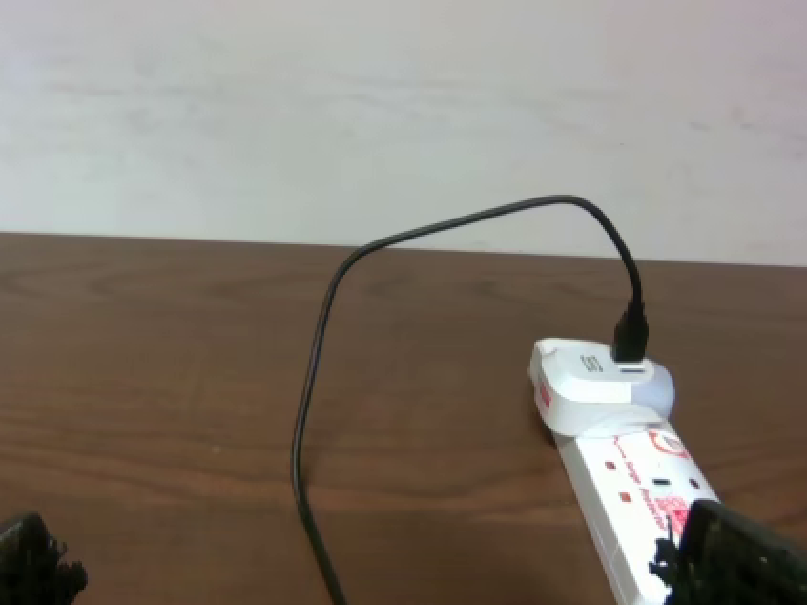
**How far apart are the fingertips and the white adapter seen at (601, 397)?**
26.8 cm.

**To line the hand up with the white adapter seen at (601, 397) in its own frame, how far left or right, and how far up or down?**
13.1 cm right, then 9.3 cm down.

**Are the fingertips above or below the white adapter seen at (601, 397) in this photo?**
Below.

